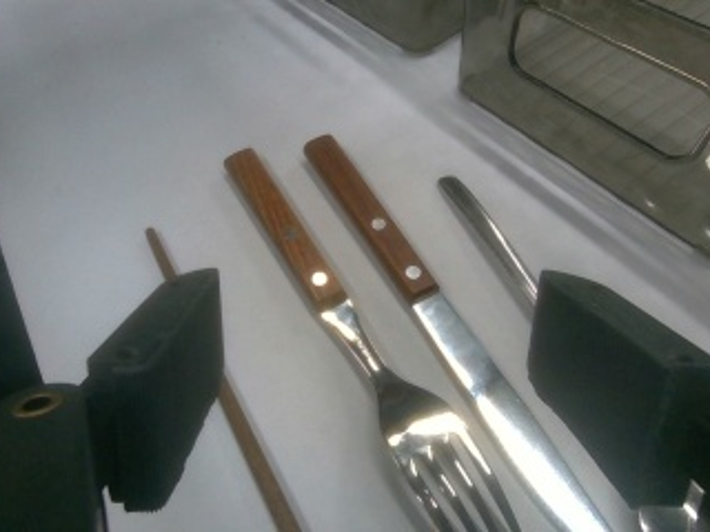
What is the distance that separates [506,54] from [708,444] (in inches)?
7.29

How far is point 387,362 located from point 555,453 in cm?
6.2

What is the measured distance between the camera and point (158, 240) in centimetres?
21.9

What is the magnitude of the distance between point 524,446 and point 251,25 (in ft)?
0.94

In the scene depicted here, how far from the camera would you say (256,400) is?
175 millimetres

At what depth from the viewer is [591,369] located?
0.09 m

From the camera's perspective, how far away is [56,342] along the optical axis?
0.20 metres

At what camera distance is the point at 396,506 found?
15.4cm

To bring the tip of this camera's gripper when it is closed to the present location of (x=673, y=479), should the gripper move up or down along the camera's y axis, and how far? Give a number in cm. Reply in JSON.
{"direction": "down", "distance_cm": 2.3}

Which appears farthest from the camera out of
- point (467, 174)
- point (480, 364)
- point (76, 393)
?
point (467, 174)

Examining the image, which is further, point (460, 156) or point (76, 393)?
point (460, 156)

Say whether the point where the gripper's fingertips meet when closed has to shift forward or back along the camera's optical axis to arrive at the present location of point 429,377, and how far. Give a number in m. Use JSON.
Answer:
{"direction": "forward", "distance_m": 0.062}

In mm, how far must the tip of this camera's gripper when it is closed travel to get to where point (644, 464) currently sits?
60

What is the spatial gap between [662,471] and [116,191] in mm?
245

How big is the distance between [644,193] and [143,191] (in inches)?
8.85

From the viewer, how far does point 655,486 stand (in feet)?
0.24

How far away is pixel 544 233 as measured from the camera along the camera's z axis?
20.4cm

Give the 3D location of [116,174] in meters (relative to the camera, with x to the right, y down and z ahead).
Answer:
(-0.125, -0.048, 0.245)

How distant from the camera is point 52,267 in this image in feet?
0.71

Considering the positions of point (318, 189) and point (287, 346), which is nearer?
point (287, 346)

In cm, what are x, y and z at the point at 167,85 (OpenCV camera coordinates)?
(-11.2, -10.8, 28.1)

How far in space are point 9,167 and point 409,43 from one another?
232 mm

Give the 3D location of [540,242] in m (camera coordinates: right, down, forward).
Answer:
(0.076, -0.010, 0.201)

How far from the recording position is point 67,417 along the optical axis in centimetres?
5.9

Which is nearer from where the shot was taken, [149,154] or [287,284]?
[287,284]

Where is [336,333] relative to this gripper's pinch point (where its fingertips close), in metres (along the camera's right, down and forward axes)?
(-0.011, 0.017, 0.071)

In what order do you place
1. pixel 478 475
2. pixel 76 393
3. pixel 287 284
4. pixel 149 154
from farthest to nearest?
pixel 149 154
pixel 287 284
pixel 478 475
pixel 76 393
